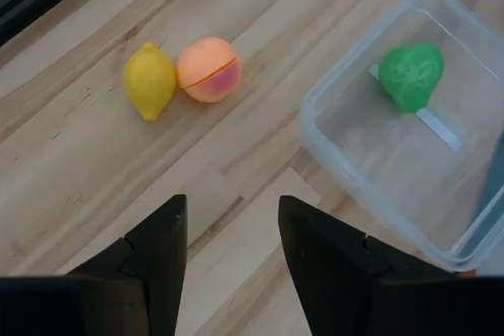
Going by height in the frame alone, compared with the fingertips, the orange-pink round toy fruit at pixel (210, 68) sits higher.
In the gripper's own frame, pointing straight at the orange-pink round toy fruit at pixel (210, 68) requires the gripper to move up.
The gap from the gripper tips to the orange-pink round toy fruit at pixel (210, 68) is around 17 cm.
